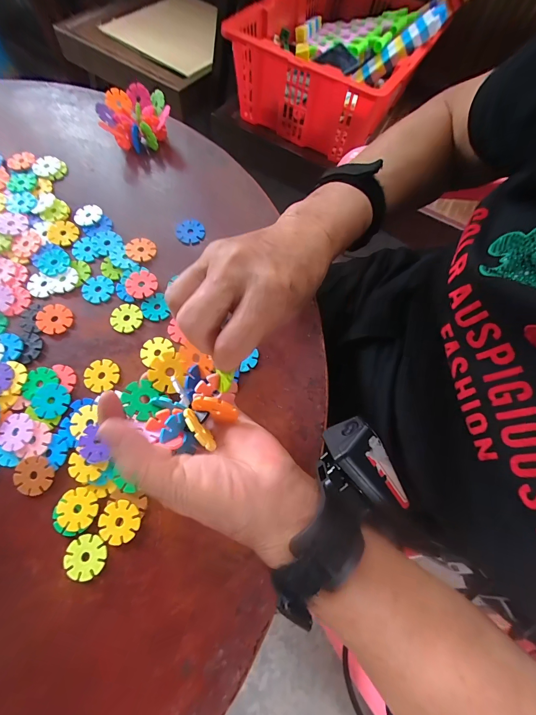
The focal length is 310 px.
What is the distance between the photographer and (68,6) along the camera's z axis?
1.020 m

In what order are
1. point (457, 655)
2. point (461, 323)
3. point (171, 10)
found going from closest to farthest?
point (457, 655)
point (461, 323)
point (171, 10)

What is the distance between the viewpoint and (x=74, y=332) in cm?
31.2

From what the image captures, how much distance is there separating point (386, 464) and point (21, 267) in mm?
398

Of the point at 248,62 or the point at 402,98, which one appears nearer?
the point at 248,62

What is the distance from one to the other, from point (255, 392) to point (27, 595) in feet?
0.761

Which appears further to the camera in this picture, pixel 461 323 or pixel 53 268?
pixel 53 268

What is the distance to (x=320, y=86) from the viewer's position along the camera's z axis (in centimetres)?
58.3

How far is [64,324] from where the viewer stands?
0.311 metres

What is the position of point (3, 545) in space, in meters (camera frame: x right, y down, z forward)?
(-0.210, 0.149, 0.248)

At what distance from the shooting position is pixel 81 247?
0.342 m

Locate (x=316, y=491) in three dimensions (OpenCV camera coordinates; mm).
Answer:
(30, 84, 196)

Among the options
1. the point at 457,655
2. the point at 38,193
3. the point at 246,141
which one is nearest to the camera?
the point at 457,655

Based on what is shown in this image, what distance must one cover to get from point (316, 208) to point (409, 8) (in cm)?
83.7

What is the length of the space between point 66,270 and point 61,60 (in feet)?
3.367

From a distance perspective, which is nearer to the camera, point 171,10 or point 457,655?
point 457,655

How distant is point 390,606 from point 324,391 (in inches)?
6.49

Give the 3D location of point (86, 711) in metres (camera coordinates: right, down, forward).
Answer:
(-0.120, 0.234, 0.207)

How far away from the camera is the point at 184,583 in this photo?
9.56 inches

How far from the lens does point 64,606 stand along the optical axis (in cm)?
23.3

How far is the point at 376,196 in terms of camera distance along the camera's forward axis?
0.235 m

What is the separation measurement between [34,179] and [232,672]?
525 mm

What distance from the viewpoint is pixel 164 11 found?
2.887 feet
